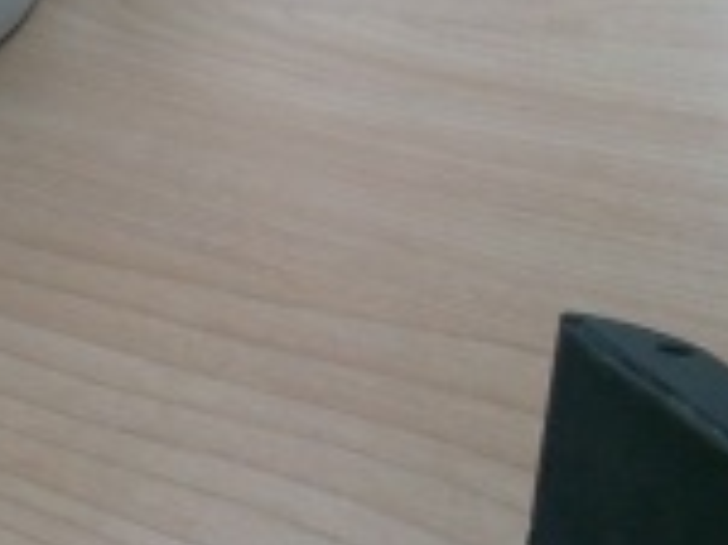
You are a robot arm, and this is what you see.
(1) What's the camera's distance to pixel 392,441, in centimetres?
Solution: About 19.2 centimetres.
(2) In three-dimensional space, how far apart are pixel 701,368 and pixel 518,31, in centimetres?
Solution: About 19.3 centimetres.
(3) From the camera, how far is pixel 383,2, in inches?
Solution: About 11.5 inches.
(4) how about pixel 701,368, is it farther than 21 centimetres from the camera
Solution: No.
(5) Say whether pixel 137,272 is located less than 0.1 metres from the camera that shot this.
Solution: No.
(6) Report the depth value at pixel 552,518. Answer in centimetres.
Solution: About 11.3 centimetres.
